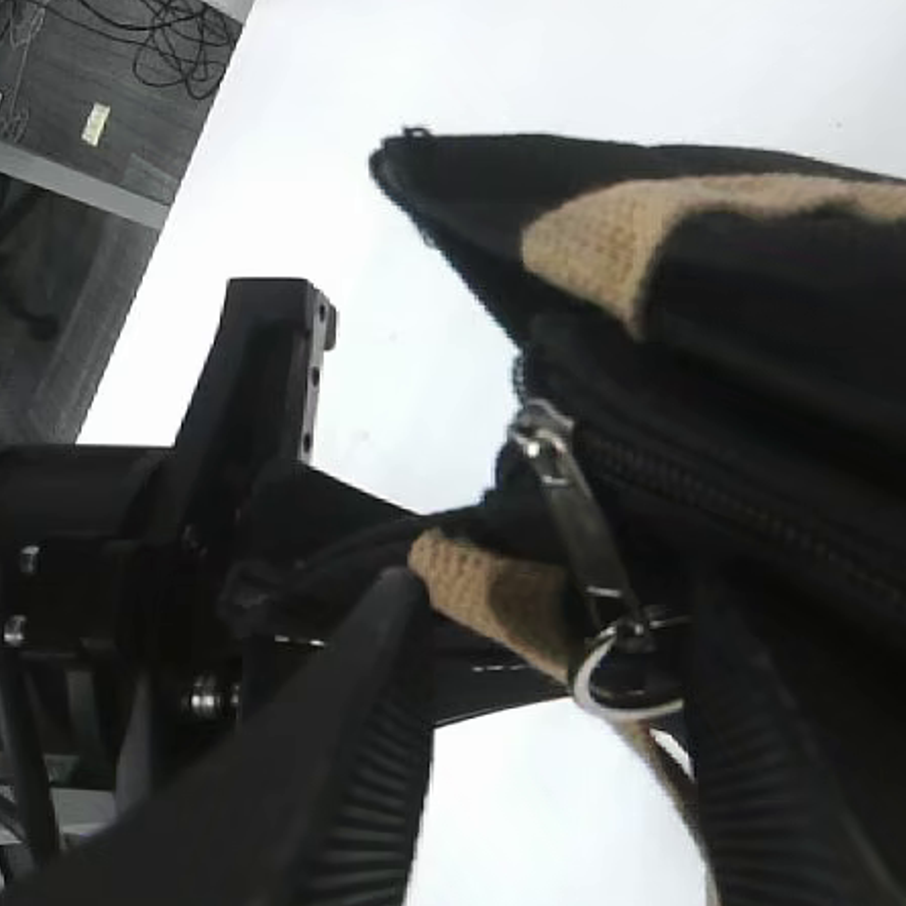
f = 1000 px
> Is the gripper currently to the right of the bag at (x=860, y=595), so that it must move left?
No
